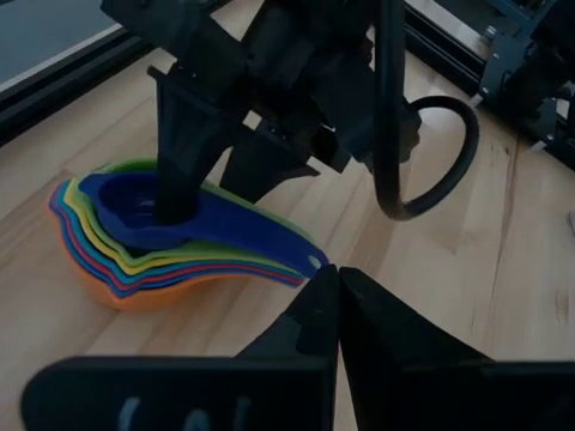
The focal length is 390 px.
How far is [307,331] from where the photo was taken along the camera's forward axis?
6.7cm

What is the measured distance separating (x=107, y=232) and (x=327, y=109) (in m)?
0.12

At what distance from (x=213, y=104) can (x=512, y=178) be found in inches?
16.54

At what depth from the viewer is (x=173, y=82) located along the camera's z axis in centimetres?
18.0

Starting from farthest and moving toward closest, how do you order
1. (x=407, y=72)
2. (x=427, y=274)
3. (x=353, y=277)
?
(x=407, y=72), (x=427, y=274), (x=353, y=277)

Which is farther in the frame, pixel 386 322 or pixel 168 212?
pixel 168 212

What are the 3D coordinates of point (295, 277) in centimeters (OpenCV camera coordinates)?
(0.5, 3.7, 23.2)

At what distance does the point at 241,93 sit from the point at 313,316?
0.439 ft

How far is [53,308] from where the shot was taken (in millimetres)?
232

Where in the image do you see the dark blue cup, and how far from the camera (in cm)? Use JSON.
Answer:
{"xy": [156, 210], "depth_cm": 21.3}

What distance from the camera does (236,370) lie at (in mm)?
34

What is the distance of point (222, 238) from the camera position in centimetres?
21.0

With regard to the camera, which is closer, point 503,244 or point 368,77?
point 368,77

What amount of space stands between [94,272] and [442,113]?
0.43 m

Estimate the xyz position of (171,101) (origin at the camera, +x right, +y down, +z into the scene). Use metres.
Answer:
(-0.056, -0.056, 0.193)

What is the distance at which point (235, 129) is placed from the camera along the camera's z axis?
18.8 cm

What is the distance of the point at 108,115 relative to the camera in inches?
12.20

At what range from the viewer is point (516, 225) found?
41.8 centimetres
